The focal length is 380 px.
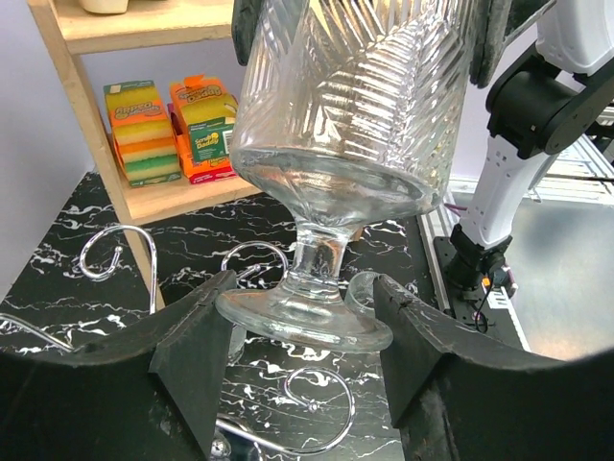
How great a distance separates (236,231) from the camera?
748 millimetres

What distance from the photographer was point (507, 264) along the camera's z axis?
724mm

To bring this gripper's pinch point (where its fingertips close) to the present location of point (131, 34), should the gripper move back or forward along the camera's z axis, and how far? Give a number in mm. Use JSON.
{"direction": "forward", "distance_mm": 176}

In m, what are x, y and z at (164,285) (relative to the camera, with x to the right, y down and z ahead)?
(-0.251, 0.090, 0.652)

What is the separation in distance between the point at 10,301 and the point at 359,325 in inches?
28.22

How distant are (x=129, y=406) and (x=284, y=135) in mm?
67

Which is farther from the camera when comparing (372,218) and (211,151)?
(211,151)

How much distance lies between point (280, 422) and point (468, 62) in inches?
20.83

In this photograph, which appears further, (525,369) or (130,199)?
(130,199)

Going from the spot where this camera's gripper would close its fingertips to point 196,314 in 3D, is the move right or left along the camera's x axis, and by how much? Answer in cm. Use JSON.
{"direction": "left", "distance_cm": 2.8}

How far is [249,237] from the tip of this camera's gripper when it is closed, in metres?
0.60

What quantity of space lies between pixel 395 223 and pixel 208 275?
40.2 cm

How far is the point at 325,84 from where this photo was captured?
0.296ft

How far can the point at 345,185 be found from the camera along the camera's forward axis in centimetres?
9.7

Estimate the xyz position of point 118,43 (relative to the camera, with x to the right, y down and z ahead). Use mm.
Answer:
(-167, -167, 325)

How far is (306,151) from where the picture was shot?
0.09 meters

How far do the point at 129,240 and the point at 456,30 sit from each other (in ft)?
1.57

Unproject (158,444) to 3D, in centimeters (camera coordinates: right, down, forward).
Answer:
(-3.0, 4.2, 7.4)

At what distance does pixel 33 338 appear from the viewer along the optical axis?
0.57 metres

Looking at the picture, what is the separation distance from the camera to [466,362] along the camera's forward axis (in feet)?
0.21

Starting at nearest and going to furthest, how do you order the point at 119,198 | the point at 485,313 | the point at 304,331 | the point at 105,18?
the point at 304,331, the point at 105,18, the point at 119,198, the point at 485,313

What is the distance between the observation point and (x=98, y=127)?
1.249ft

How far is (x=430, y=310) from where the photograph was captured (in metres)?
0.10

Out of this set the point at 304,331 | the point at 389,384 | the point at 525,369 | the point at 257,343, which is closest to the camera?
the point at 525,369

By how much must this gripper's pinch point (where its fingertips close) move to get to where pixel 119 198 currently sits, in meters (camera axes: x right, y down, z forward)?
(-0.219, -0.061, 0.285)

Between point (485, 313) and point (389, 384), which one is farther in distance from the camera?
point (485, 313)

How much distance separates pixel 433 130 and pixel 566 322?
0.74 metres
